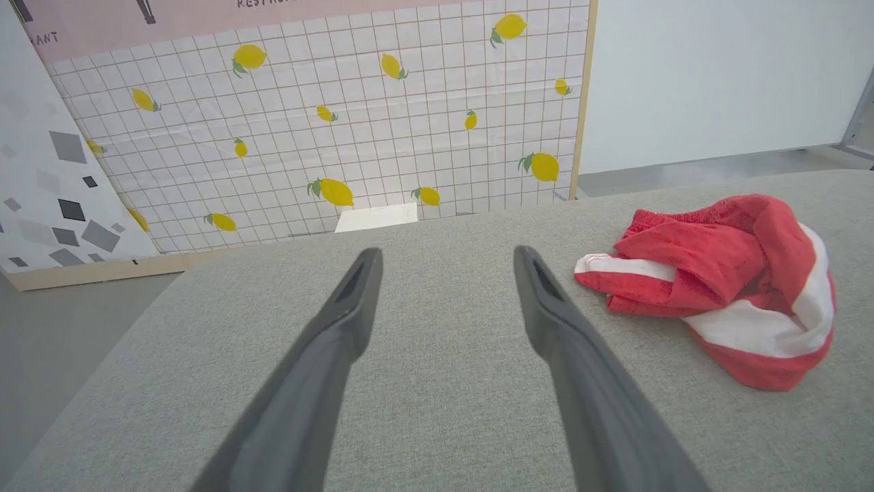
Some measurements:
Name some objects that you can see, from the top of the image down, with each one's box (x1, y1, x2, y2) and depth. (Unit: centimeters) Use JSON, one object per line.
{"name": "lemon print partition board", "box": [35, 0, 588, 253], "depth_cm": 81.3}
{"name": "red and white garment", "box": [575, 195, 835, 391], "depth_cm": 22.2}

